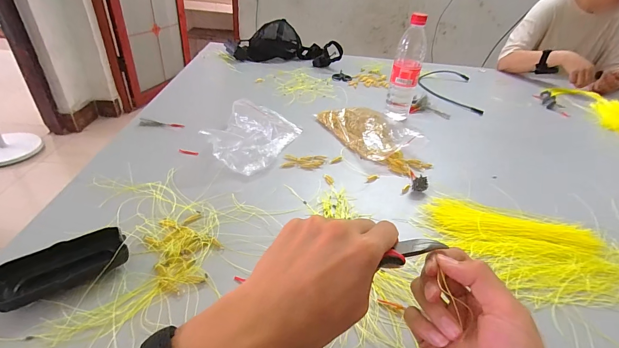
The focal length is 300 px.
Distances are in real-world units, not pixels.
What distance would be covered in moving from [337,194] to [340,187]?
20mm

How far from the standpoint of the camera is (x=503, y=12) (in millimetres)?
1720

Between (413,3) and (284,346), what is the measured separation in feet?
6.32

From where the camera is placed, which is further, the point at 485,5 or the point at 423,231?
the point at 485,5

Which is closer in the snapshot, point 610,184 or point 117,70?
point 610,184

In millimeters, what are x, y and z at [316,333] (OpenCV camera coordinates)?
(5, 107, 203)

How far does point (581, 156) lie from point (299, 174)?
587 millimetres

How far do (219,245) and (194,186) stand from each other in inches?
4.85

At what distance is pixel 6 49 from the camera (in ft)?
5.46

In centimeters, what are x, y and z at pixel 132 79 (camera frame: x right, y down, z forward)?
(-126.4, -67.6, 216.0)

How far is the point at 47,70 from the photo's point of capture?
1722 mm

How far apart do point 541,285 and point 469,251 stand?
8.4 cm

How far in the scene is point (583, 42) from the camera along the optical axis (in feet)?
3.68

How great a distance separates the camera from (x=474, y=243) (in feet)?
1.36

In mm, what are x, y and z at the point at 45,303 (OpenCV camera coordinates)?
(-250, 123, 287)

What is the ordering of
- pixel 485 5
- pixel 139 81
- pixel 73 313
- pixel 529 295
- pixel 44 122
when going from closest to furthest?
pixel 73 313 < pixel 529 295 < pixel 485 5 < pixel 44 122 < pixel 139 81

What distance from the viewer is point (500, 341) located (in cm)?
19.4

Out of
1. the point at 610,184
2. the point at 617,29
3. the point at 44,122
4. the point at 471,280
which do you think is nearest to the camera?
the point at 471,280

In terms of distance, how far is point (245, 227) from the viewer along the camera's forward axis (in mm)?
396

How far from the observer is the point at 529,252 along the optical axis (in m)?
0.41

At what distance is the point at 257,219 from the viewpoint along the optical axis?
1.339 feet

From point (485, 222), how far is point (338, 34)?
1.63m

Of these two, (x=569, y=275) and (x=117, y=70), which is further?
(x=117, y=70)
